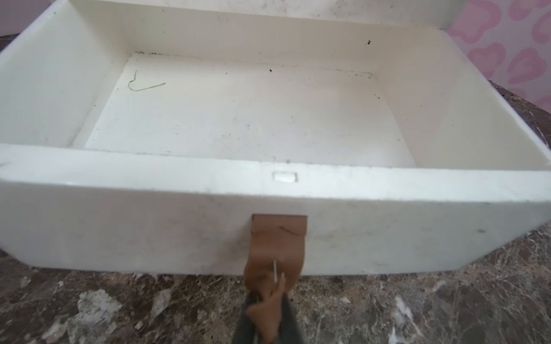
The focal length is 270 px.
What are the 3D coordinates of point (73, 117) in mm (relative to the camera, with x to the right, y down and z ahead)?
(-115, -29, 147)

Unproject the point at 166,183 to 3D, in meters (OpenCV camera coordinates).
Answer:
(-0.031, 0.003, 0.075)

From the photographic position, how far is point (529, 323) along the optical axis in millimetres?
227

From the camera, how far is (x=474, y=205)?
9.4 centimetres

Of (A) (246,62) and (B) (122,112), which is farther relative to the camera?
(A) (246,62)

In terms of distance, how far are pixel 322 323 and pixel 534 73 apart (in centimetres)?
59.8

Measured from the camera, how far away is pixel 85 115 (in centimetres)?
15.7

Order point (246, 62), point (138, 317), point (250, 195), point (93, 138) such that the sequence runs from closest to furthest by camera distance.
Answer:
point (250, 195) < point (93, 138) < point (138, 317) < point (246, 62)

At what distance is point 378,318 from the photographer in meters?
0.21

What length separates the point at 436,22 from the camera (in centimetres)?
17.3

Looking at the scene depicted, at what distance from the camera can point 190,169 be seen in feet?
0.26

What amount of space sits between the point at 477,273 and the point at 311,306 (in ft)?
0.51

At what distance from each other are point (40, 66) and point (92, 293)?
15.1 cm

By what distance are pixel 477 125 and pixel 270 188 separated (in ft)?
0.46

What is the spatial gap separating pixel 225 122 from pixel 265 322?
140 millimetres

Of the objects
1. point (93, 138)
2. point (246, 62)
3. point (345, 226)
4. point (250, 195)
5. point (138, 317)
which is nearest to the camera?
point (250, 195)

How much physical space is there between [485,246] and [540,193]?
0.122ft

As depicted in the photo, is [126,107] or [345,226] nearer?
[345,226]

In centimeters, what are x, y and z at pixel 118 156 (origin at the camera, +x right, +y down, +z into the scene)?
(-4.9, -0.5, 8.1)

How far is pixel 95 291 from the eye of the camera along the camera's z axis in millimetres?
195

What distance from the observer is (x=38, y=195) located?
0.08m

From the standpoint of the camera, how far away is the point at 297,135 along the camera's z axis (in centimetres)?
19.2

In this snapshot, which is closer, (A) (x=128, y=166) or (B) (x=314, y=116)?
(A) (x=128, y=166)
